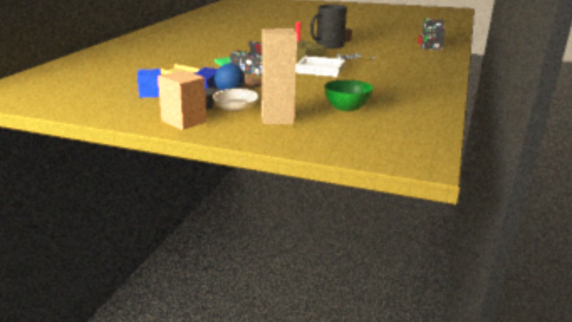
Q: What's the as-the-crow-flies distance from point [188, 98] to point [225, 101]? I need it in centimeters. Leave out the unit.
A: 15.6
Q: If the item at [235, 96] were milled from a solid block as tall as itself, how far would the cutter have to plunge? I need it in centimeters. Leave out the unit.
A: 1.8
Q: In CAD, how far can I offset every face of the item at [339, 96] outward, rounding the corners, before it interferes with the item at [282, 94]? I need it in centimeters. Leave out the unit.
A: 7.6
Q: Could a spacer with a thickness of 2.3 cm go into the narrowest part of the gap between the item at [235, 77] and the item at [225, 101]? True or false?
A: False
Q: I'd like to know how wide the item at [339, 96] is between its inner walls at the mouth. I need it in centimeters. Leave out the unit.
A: 9.5
